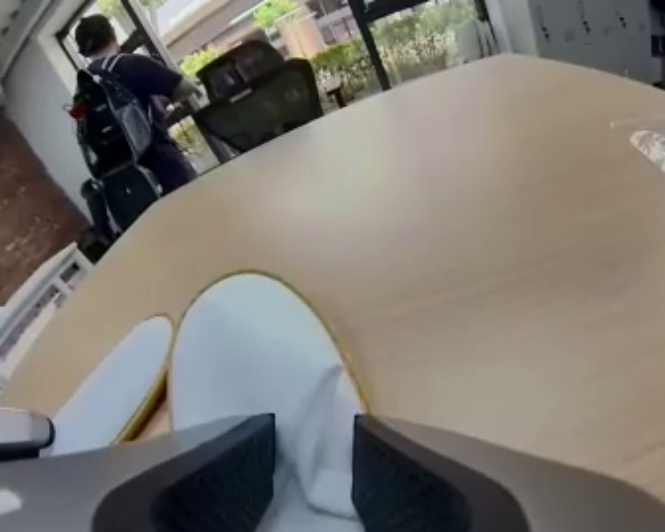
Camera-to-spot at (505,440) range? Give it in millimeters. Digits only.
Answer: 81
The spot at (418,12) is it farther from camera than the spot at (567,295)? Write 1 for yes and 0 for no.
Answer: 1
How far into the scene is the spot at (58,190), counting from the camera? Give it in millimeters. Digits only.
Answer: 2696
Please estimate how far the spot at (505,440) lies from the spot at (567,295). Give it in millimeters. Digits only.
Answer: 66
As seen in the photo, which lies farther from the camera: the spot at (460,376) or the spot at (462,141)?
Answer: spot at (462,141)
